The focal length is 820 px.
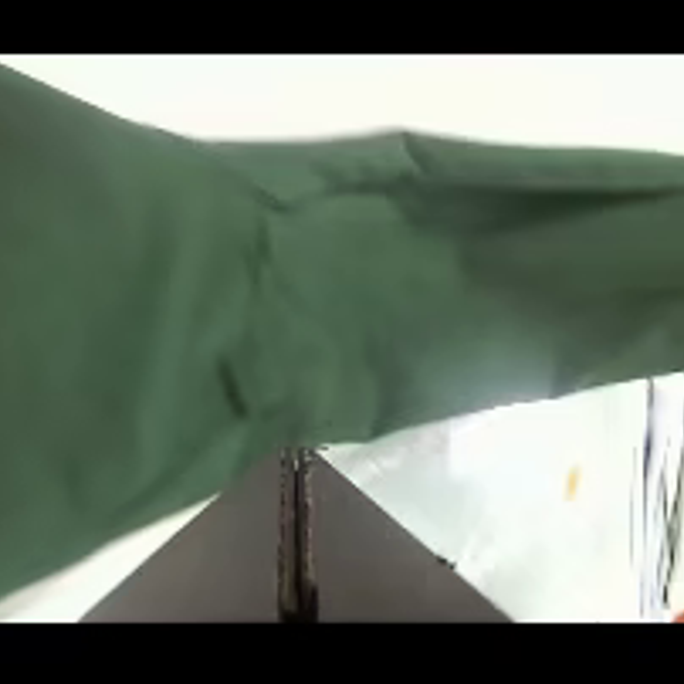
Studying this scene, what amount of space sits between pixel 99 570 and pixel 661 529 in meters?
0.805

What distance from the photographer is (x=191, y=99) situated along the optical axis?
330 millimetres

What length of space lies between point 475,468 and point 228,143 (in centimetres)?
31.9

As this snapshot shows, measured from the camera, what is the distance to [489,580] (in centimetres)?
61.0

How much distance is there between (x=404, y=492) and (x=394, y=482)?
0.048 feet

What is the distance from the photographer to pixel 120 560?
1.048 ft

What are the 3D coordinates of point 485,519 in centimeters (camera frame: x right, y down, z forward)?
(10.4, 12.9, 59.5)

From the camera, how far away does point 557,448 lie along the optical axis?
0.694 m

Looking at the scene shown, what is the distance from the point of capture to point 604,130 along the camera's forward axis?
0.700 metres

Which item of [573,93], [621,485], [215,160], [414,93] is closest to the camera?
[215,160]

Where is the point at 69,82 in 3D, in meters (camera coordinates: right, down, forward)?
(-0.096, -0.092, 0.284)

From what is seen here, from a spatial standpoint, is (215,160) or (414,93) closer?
(215,160)

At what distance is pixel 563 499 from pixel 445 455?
0.225 meters

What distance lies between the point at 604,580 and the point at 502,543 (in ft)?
0.832

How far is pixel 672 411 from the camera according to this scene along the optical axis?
0.942 meters

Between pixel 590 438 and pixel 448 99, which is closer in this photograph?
pixel 448 99

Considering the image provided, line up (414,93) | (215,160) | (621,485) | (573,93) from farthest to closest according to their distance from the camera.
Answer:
(621,485), (573,93), (414,93), (215,160)

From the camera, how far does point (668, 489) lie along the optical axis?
0.956 metres

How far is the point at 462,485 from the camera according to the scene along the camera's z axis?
56.1 centimetres

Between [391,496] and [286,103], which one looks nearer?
[286,103]

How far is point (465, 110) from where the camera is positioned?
1.676 feet

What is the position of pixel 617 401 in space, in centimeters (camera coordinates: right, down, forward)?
(26.9, 5.8, 80.7)

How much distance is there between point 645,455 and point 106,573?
71.3 centimetres
